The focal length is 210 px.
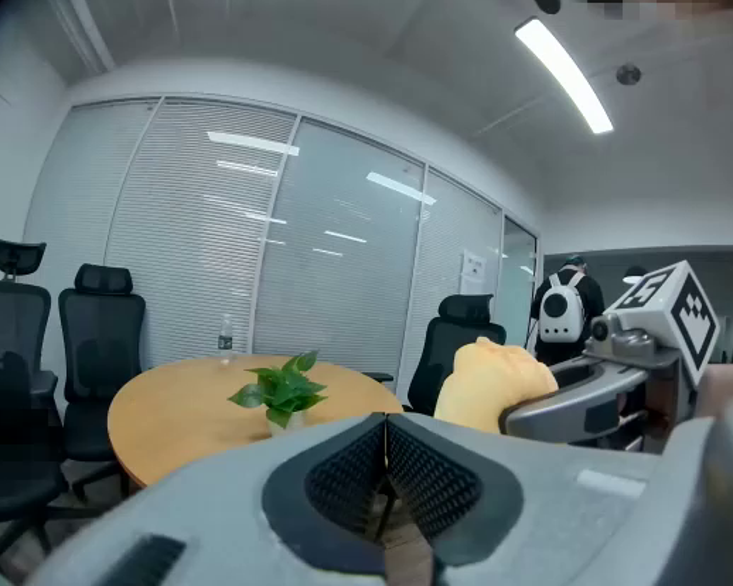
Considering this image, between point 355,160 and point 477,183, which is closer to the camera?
point 355,160

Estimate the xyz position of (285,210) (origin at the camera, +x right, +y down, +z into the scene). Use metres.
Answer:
(-0.531, -0.542, 1.332)

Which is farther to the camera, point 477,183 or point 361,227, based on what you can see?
point 477,183

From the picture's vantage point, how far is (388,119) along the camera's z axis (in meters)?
1.626

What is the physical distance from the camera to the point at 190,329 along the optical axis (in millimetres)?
1105

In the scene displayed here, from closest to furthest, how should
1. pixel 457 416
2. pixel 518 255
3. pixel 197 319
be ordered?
pixel 457 416 < pixel 197 319 < pixel 518 255

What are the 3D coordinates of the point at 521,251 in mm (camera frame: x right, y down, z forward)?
(1957, -571, 2322)

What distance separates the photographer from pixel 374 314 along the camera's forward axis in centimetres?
153.2

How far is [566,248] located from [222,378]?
360.9cm

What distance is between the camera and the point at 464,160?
6.316 ft

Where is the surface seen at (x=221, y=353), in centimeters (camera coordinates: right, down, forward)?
(-68.6, 26.9, 88.9)

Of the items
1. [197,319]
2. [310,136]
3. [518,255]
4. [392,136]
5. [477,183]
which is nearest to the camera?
[197,319]

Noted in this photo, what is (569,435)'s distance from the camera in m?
0.080

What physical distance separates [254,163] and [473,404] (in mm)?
1680

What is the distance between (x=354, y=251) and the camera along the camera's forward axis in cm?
149.3

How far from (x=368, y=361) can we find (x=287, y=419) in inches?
45.49

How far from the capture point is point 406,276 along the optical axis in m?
1.637

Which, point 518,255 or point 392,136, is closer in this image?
point 392,136

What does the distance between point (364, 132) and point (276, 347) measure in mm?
1710

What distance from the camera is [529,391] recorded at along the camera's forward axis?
11.3cm

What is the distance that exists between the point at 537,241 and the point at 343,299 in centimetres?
283.6

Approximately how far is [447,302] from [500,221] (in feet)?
5.333

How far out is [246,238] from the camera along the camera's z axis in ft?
4.083
